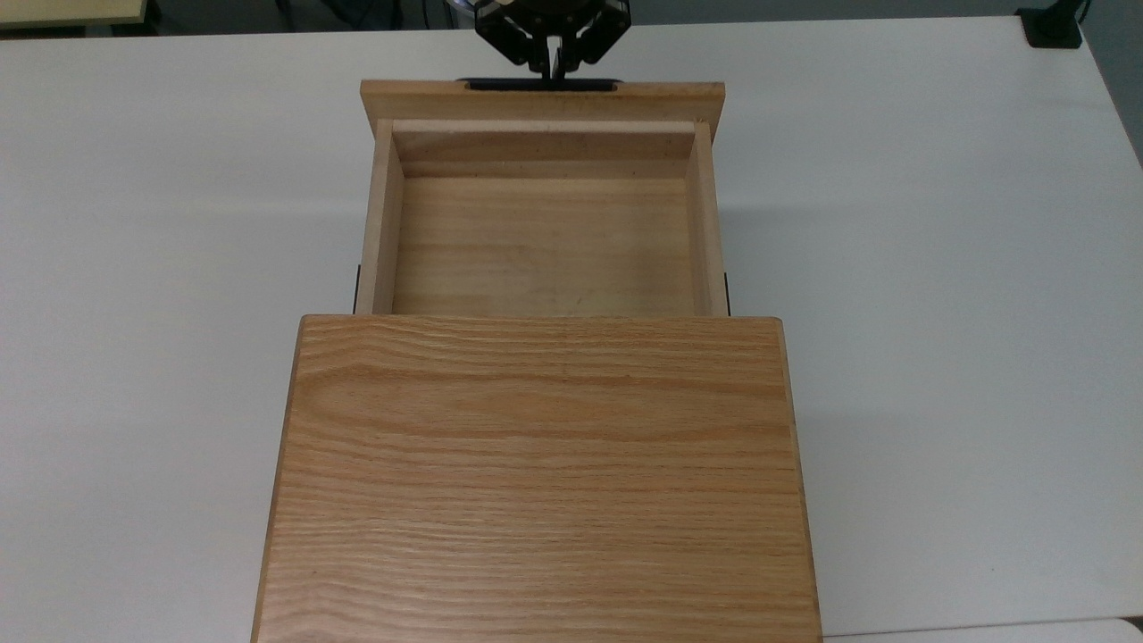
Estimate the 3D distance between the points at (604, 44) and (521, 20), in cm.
7.5
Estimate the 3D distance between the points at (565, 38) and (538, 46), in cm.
2.5
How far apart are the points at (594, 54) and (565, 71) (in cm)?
3.2
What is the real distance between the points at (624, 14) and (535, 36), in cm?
7.5
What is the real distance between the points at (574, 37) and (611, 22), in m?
0.03
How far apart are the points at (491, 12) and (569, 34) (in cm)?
6.5
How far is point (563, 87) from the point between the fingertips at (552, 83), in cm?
1.6
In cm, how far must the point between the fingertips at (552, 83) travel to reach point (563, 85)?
1.9
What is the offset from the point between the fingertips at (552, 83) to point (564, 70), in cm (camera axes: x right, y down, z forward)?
1.2, -0.2, -3.1
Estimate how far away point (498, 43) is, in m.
0.67
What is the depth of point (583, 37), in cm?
69.0
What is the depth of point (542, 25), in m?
0.64
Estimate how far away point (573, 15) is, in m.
0.63
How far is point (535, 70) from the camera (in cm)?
70.7
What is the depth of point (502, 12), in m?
0.64
